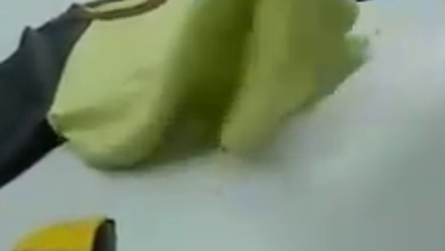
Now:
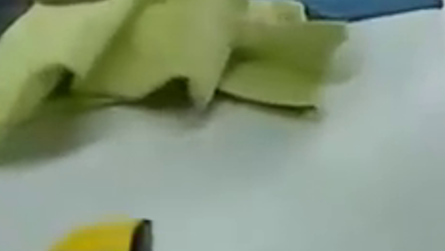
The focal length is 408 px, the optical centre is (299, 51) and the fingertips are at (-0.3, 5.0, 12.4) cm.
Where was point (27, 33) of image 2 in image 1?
[92, 47]
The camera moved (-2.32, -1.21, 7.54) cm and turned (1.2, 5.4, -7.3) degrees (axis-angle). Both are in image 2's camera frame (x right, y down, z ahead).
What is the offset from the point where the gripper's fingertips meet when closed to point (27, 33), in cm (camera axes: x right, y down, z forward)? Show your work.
In image 1: (92, 47)
Lens distortion: too large to triangulate
Depth ~ 25.7 cm
Right of the camera ~ -20.4 cm
Down from the camera ~ -1.3 cm
Offset = (right, down, depth) - fingertips = (-20.4, -1.3, 25.7) - (-0.3, 5.0, 12.4) = (-20.1, -6.3, 13.3) cm
Would the fingertips close on that exact spot? no
